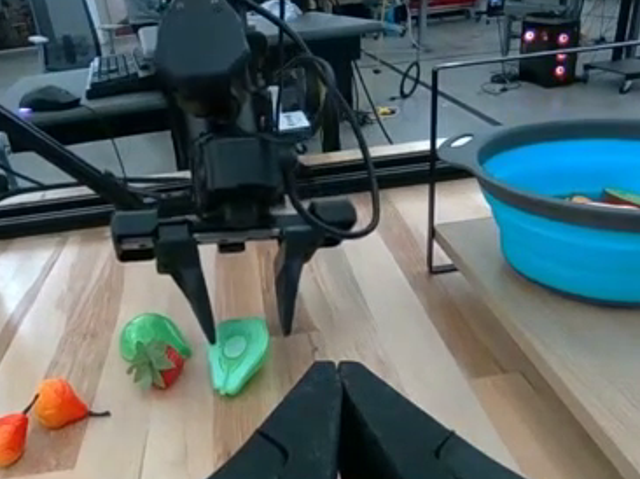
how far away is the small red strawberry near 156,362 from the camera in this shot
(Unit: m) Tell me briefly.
Estimated at 0.407 m.

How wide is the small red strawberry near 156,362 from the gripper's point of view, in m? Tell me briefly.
0.035 m or so.

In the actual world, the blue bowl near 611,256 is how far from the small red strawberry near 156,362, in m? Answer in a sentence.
I'd say 0.301 m.

